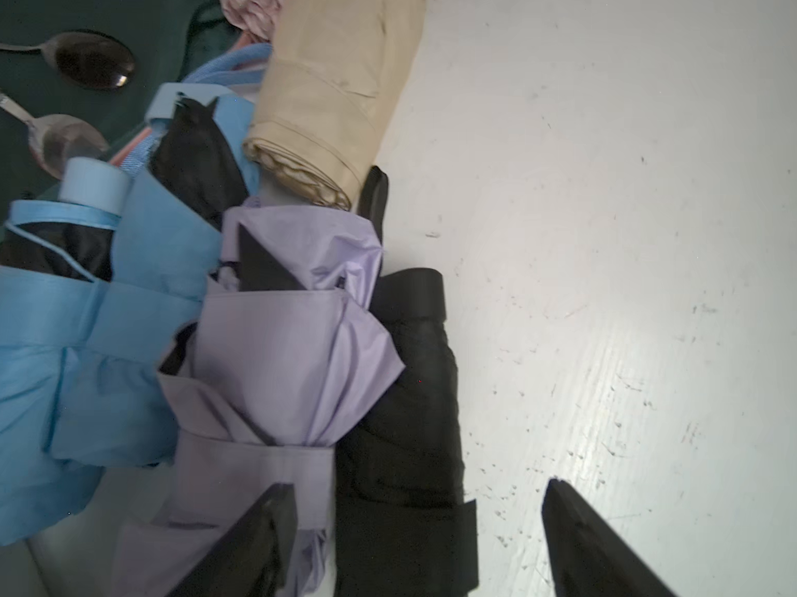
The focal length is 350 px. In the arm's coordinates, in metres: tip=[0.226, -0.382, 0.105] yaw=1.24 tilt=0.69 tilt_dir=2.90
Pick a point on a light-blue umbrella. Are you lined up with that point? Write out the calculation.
Light-blue umbrella: pixel (35, 371)
Spot straight below the gripper: (427, 460)
Gap right in the picture ≈ -0.175 m
Gap up in the picture ≈ 0.033 m
Picture right, in the arm's axes = (cos(yaw), sin(yaw)) = (cos(1.24), sin(1.24)) = (0.325, 0.946)
Picture up, in the arm's axes = (-sin(yaw), cos(yaw)) = (-0.946, 0.325)
Move = gap right × picture right + gap up × picture up = -0.175 × (0.325, 0.946) + 0.033 × (-0.946, 0.325) = (-0.088, -0.155) m
New position = tip + move = (0.226, -0.382) + (-0.088, -0.155) = (0.138, -0.537) m
Length of the move = √((-0.088)² + (-0.155)²) = 0.178 m
Lined up (within 0.02 m)? 0.178 ≥ 0.02, so no
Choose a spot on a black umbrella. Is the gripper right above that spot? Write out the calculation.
Black umbrella: pixel (402, 426)
Spot straight below the gripper: (427, 460)
Gap right in the picture ≈ -0.011 m
Gap up in the picture ≈ 0.012 m
Picture right, in the arm's axes = (cos(yaw), sin(yaw)) = (cos(1.24), sin(1.24)) = (0.325, 0.946)
Picture up, in the arm's axes = (-sin(yaw), cos(yaw)) = (-0.946, 0.325)
Move = gap right × picture right + gap up × picture up = -0.011 × (0.325, 0.946) + 0.012 × (-0.946, 0.325) = (-0.015, -0.007) m
New position = tip + move = (0.226, -0.382) + (-0.015, -0.007) = (0.211, -0.389) m
Length of the move = √((-0.015)² + (-0.007)²) = 0.017 m
Lined up (within 0.02 m)? 0.017 < 0.02, so yes
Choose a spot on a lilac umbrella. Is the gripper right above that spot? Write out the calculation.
Lilac umbrella: pixel (283, 339)
Spot straight below the gripper: (427, 460)
Gap right in the picture ≈ -0.056 m
Gap up in the picture ≈ 0.044 m
Picture right, in the arm's axes = (cos(yaw), sin(yaw)) = (cos(1.24), sin(1.24)) = (0.325, 0.946)
Picture up, in the arm's axes = (-sin(yaw), cos(yaw)) = (-0.946, 0.325)
Move = gap right × picture right + gap up × picture up = -0.056 × (0.325, 0.946) + 0.044 × (-0.946, 0.325) = (-0.060, -0.039) m
New position = tip + move = (0.226, -0.382) + (-0.060, -0.039) = (0.166, -0.421) m
Length of the move = √((-0.060)² + (-0.039)²) = 0.072 m
Lined up (within 0.02 m)? 0.072 ≥ 0.02, so no
